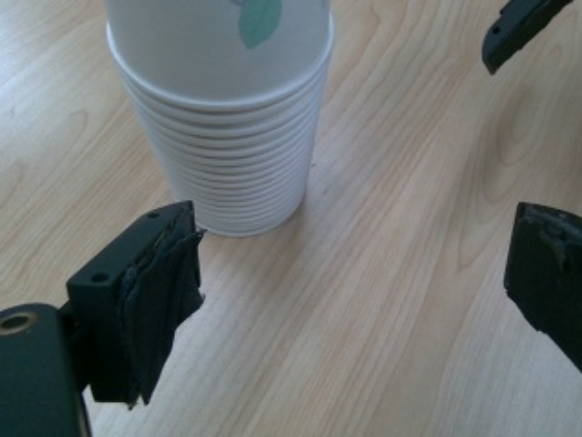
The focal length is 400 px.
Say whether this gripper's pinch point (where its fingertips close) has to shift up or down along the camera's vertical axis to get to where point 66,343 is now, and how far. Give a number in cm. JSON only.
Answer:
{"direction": "down", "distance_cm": 1.7}

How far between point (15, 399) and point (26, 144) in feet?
0.676

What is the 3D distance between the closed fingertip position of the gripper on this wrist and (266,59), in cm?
5.0

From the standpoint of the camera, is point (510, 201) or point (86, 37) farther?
point (86, 37)

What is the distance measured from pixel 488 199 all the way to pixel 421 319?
0.083 m

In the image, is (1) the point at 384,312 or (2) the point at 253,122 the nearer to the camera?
(2) the point at 253,122

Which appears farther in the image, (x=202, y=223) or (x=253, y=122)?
(x=202, y=223)

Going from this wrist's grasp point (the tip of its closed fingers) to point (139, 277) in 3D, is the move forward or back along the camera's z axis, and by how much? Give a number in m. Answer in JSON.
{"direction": "back", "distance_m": 0.038}

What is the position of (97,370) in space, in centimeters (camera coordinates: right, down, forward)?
(-3.4, 2.7, 7.1)

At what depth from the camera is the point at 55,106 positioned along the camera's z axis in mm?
229

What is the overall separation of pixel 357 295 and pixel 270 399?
61 mm

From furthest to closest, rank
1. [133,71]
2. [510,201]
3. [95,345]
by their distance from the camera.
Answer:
[510,201]
[133,71]
[95,345]

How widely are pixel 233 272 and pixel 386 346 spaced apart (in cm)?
8.0

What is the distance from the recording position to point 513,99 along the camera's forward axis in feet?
0.819

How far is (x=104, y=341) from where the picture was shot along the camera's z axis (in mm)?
69

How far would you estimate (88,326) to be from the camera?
0.226 ft

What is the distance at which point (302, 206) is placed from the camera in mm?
209

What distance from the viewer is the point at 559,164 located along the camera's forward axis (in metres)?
0.229

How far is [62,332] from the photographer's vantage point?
0.065 meters

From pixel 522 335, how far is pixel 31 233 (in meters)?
0.242

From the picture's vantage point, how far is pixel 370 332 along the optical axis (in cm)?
18.2

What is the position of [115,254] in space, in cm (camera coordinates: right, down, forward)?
(-3.3, 0.7, 7.6)

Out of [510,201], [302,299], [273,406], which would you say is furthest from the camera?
[510,201]

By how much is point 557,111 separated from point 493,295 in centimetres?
14.2

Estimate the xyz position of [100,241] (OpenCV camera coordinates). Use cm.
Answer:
(-9.2, 1.1, 19.6)

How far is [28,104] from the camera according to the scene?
0.229 m

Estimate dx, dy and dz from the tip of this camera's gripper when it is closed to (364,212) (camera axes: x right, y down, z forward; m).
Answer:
(0.023, -0.005, 0.098)
